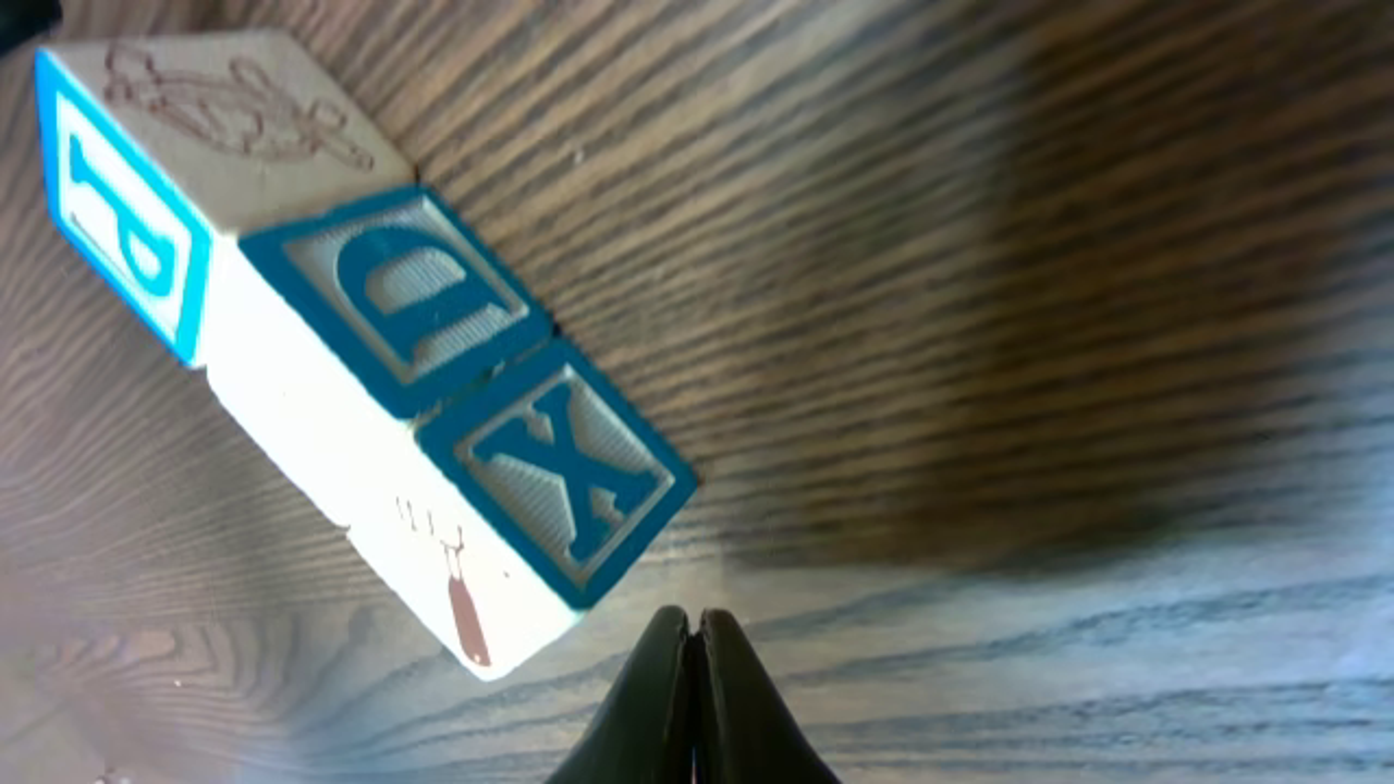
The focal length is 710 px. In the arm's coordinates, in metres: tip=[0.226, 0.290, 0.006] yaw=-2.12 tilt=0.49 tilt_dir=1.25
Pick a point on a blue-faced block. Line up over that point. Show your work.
Blue-faced block: pixel (563, 469)
Where the gripper would land: (741, 567)
Offset right in the picture ~ -0.019 m
Offset up in the picture ~ 0.023 m
Picture right, in the arm's axes = (cos(yaw), sin(yaw)) = (cos(-2.12), sin(-2.12)) = (-0.522, -0.853)
Picture up, in the arm's axes = (-sin(yaw), cos(yaw)) = (0.853, -0.522)
Move = offset right * picture right + offset up * picture up = -0.019 * (-0.522, -0.853) + 0.023 * (0.853, -0.522) = (0.030, 0.004) m
New position = tip + move = (0.226, 0.290) + (0.030, 0.004) = (0.256, 0.294) m
Length of the move = sqrt(0.030**2 + 0.004**2) = 0.030 m
Already lined up (within 0.02 m)? 0.030 >= 0.02, so no
